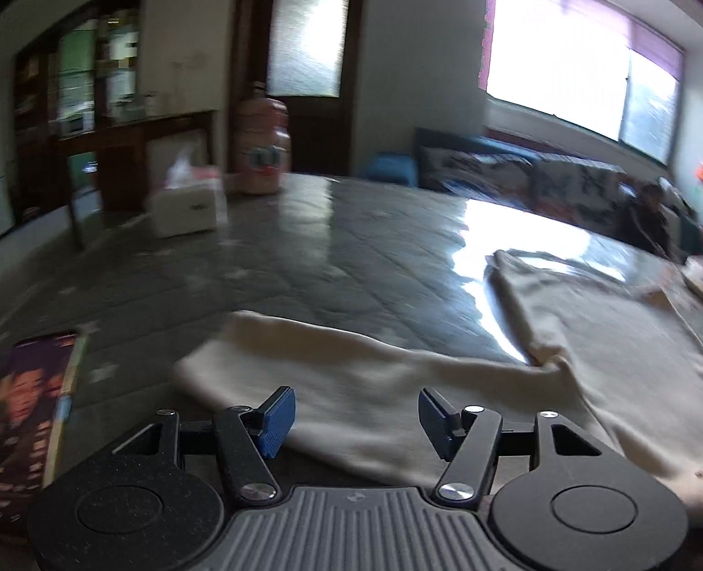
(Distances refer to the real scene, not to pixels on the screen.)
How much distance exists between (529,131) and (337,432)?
2.746 metres

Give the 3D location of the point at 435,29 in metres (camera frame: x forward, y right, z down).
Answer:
(1.512, 0.473, -1.497)

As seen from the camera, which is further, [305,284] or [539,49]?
[539,49]

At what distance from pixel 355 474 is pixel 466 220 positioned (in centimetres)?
42.2

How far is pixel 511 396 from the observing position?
7.23 inches

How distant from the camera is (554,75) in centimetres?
199.8

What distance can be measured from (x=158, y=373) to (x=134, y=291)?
115 millimetres

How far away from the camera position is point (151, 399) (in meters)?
0.165

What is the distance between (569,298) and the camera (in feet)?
1.014

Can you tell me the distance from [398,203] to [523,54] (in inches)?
102.74

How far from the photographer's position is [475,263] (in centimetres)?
35.5

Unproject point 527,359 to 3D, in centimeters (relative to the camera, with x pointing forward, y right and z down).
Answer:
(22.4, 13.0, 5.3)

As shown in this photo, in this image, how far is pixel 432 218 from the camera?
46.8cm

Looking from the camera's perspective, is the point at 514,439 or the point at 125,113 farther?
the point at 125,113

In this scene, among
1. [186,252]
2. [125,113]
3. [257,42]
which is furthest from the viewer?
[257,42]

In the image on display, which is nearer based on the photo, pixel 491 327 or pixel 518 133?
pixel 491 327

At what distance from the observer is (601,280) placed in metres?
0.356

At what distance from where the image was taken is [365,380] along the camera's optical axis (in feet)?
0.622

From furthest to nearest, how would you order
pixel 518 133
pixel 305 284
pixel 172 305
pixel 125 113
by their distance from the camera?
pixel 518 133 → pixel 125 113 → pixel 305 284 → pixel 172 305

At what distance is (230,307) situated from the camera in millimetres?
249

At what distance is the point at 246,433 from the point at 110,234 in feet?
1.365

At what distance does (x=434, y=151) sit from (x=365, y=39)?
0.815m

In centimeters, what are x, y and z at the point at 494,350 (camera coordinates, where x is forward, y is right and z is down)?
(23.0, 10.5, 4.6)
